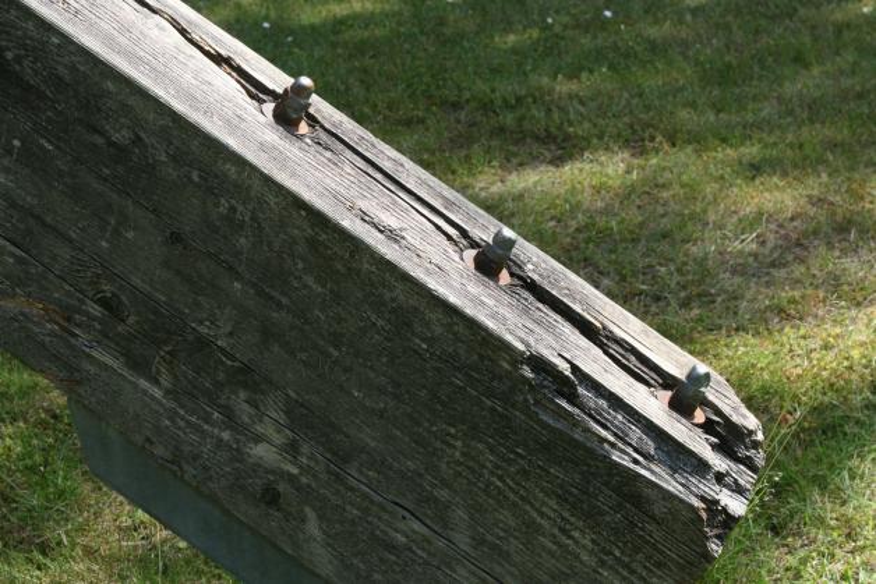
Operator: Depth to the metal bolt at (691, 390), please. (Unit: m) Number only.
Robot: 1.61
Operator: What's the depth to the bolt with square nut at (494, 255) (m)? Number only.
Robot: 1.62
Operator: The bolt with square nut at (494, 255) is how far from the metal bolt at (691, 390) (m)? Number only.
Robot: 0.23
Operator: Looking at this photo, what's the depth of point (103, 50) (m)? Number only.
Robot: 1.55
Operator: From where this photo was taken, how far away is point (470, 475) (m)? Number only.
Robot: 1.59
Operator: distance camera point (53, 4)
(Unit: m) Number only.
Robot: 1.57
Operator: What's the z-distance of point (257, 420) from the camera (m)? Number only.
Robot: 1.64
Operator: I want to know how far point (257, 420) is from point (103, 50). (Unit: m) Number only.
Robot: 0.38
